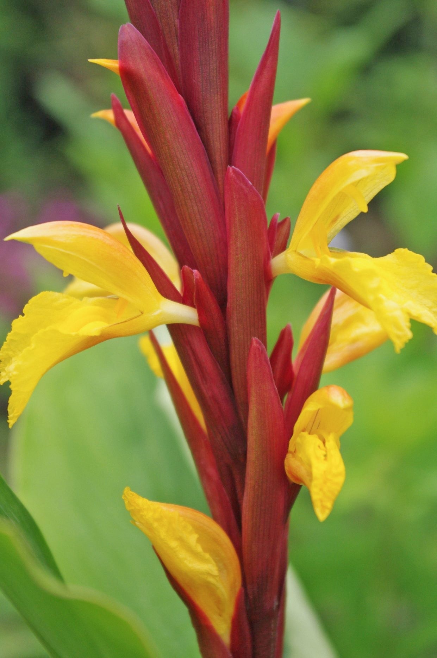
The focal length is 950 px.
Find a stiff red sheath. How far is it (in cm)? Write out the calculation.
Position in the image: (175, 154)
Endpoints: (126, 25), (225, 298)
Span in pixels = sqrt((225 - 126)**2 + (298 - 25)**2) = 290 px
Physical span ~ 4.5 cm
Distance = focal length * physical span / span in pixels = 950 * 4.5 / 290 = 14.7 cm
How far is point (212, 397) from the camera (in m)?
0.153
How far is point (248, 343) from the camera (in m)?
0.150
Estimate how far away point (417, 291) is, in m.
0.141
